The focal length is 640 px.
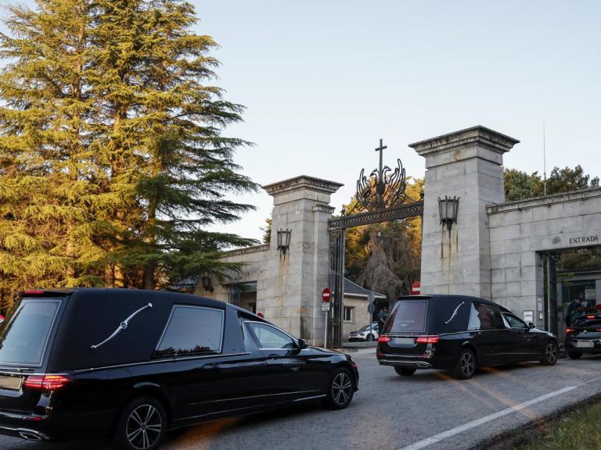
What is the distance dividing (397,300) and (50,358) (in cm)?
760

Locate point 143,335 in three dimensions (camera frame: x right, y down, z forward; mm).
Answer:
(-1633, 1156, 6756)

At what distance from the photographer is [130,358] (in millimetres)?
6557

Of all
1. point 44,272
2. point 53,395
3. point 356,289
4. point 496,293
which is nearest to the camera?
point 53,395

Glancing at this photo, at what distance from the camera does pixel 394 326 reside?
12.1 m

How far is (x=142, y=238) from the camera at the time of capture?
2633cm

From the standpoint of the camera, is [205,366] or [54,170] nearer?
[205,366]

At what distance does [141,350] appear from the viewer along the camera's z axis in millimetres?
6682

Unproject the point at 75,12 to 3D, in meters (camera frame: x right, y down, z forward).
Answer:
(-9.70, -9.18, 28.14)

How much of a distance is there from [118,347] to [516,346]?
29.6ft

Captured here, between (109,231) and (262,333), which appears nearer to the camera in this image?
(262,333)

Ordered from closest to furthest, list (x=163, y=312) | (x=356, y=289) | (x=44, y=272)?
1. (x=163, y=312)
2. (x=44, y=272)
3. (x=356, y=289)

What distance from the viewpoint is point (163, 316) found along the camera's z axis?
23.0 ft

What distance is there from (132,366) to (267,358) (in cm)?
192

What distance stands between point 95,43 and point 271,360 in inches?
960

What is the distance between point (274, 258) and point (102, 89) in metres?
10.1

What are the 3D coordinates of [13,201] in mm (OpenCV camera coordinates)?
(-11243, -906, 25726)

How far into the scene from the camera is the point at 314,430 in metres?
7.37

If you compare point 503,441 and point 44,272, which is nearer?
point 503,441

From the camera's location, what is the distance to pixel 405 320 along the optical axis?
39.3ft

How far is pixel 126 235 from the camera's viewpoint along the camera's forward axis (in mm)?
25872

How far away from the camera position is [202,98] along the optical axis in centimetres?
2745

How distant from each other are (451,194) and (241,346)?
11.6 m
